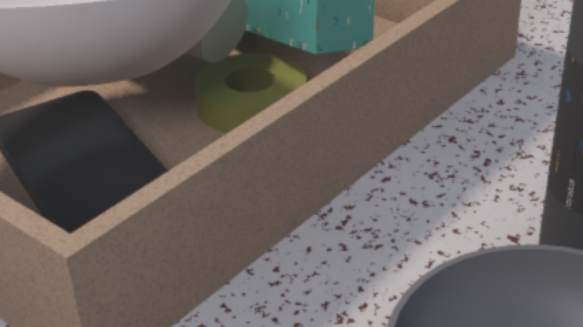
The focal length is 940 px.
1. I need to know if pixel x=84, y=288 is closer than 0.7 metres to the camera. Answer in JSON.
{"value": true}
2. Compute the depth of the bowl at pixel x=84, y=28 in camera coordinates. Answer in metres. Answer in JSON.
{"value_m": 0.444}
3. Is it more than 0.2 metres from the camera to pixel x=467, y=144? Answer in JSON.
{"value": true}
